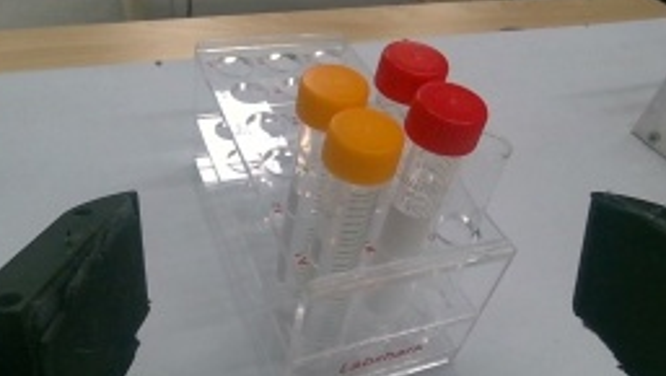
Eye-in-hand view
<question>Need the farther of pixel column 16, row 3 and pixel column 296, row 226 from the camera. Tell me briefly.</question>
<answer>pixel column 16, row 3</answer>
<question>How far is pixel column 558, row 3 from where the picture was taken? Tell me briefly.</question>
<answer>It's 635mm away.</answer>
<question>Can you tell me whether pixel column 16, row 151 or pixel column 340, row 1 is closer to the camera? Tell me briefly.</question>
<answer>Pixel column 16, row 151 sits closer.</answer>
